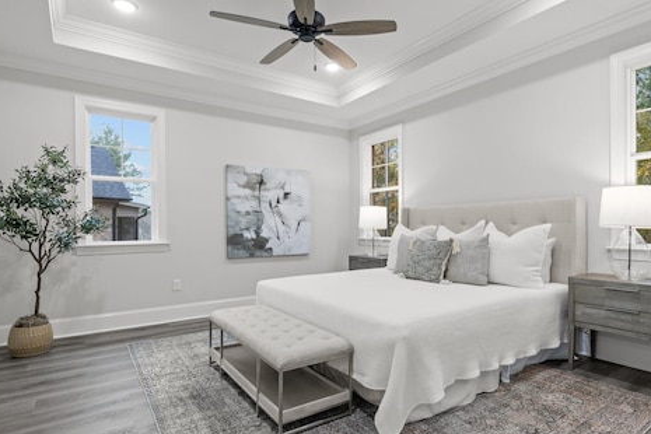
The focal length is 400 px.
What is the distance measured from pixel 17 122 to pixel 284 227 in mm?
2878

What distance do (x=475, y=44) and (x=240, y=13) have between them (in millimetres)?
2030

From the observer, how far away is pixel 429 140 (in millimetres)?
4661

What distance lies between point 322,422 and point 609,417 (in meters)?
1.62

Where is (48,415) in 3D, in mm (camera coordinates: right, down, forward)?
(-1585, 1149, 2417)

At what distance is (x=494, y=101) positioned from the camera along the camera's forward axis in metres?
3.91

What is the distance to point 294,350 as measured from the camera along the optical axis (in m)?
2.07

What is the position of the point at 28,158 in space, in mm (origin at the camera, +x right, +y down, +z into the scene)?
(-2779, -540, 4074)

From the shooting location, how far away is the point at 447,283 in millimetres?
3181

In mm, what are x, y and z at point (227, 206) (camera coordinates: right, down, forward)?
(-1179, -122, 5042)

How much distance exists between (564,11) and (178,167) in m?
4.06

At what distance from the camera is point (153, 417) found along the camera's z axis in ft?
7.61

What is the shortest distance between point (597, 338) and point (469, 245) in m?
1.25

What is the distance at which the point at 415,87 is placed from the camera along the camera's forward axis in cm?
449

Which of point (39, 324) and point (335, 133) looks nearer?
point (39, 324)

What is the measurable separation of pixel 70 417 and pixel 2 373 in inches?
47.4

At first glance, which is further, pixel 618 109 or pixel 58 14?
pixel 58 14

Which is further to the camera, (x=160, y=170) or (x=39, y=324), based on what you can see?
(x=160, y=170)

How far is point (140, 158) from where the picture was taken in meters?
4.68

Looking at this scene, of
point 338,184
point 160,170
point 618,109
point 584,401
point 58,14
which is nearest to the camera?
point 584,401

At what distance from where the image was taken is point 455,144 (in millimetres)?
4329

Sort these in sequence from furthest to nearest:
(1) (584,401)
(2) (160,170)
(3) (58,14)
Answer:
(2) (160,170), (3) (58,14), (1) (584,401)

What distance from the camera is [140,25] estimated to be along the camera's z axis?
149 inches
